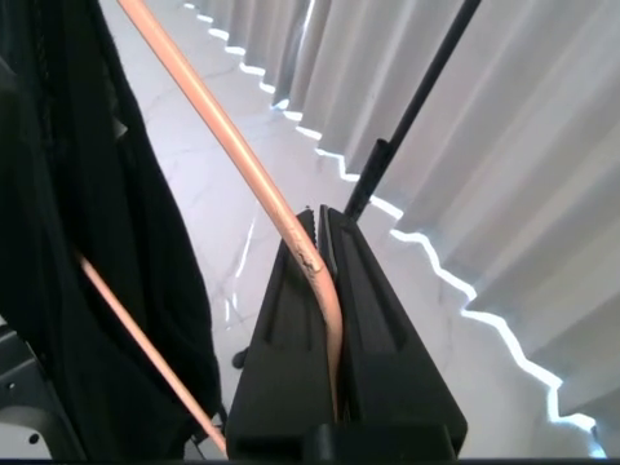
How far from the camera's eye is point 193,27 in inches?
94.18

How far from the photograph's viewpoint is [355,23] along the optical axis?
1591mm

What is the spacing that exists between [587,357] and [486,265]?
0.413 metres

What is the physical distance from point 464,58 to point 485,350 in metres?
0.982

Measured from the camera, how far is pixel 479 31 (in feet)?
4.168

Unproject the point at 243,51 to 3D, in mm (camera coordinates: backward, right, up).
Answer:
(-2279, -369, 1007)

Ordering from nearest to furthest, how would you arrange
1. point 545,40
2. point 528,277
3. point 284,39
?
1. point 545,40
2. point 528,277
3. point 284,39

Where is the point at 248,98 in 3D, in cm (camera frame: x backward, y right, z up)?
(-209.1, -31.1, 67.8)

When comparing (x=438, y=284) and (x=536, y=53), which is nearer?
(x=536, y=53)

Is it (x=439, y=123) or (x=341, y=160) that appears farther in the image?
(x=341, y=160)

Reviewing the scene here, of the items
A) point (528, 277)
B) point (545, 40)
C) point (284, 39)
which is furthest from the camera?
point (284, 39)

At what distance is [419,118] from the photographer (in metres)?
1.549

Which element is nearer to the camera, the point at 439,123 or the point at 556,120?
the point at 556,120

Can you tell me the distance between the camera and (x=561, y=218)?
128.2 centimetres

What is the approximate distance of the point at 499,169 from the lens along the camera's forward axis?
140.3cm

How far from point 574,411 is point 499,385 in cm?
22.7

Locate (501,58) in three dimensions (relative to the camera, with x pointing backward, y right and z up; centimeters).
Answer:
(-125.6, 56.5, 51.3)

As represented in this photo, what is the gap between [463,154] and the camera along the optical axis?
4.855 ft

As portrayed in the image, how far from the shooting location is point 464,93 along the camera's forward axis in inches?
55.10

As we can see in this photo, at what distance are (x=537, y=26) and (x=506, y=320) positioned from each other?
0.973 metres

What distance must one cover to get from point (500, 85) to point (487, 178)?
1.006 feet

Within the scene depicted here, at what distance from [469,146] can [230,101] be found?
1161 millimetres

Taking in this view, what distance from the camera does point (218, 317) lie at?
4.230 ft
